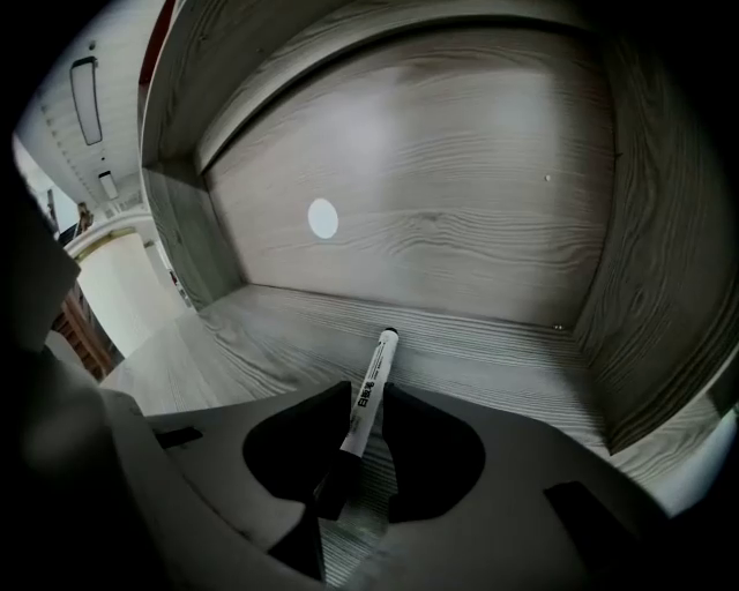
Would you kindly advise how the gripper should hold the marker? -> It should grasp the marker gently but firmly around its barrel, keeping the cap on.
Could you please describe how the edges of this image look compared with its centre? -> The edges are very dark, almost black, while the centre is brighter and clearer.
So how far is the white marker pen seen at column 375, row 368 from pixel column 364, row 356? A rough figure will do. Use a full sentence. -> A string stretched from the white marker pen seen at column 375, row 368 to pixel column 364, row 356 would measure 3 cm.
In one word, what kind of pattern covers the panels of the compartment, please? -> Woodgrain
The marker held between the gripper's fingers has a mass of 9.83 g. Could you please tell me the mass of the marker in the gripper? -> 9.83 g
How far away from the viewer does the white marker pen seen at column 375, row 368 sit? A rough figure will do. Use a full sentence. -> From the viewpoint of this photo, the white marker pen seen at column 375, row 368 is 12 cm away.
